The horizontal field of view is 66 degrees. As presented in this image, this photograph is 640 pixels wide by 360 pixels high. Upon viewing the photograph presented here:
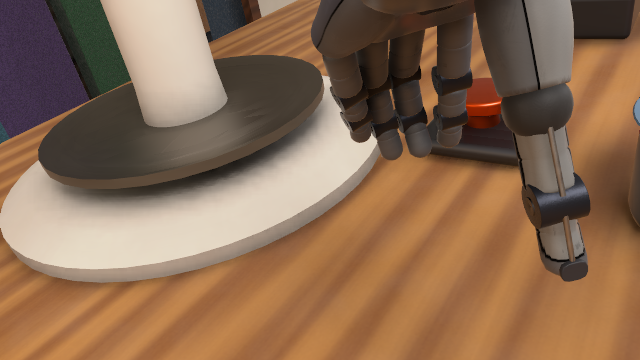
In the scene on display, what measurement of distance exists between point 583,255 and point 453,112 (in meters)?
0.108

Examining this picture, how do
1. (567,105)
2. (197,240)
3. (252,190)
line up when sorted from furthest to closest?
(252,190) > (197,240) > (567,105)

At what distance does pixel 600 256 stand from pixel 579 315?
60mm

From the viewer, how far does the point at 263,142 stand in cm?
45.6

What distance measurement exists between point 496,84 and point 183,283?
0.309 m

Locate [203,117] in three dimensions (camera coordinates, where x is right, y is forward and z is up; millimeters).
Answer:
(-125, 533, 67)

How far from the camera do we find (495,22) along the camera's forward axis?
159 millimetres

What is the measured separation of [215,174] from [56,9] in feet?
4.056

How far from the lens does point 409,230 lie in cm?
40.5

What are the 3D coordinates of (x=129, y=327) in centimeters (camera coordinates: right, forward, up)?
(-14.1, 36.8, -10.9)

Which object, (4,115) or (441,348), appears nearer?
(441,348)

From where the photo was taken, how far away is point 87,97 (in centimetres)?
149.1

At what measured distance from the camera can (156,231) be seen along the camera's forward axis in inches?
16.59

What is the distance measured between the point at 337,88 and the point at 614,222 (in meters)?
0.266

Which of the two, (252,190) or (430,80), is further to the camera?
(430,80)

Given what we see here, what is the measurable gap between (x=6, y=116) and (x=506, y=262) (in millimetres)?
1380

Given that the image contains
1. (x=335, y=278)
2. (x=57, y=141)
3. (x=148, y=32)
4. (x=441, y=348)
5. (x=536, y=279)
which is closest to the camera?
(x=441, y=348)

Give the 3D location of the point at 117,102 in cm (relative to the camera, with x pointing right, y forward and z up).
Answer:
(-25.7, 63.1, 9.8)

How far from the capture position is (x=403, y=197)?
44.7 centimetres

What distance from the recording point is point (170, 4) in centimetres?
47.8

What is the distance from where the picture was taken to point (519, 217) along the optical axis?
0.395 m

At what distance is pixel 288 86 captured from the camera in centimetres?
56.9

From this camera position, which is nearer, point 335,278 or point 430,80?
point 335,278
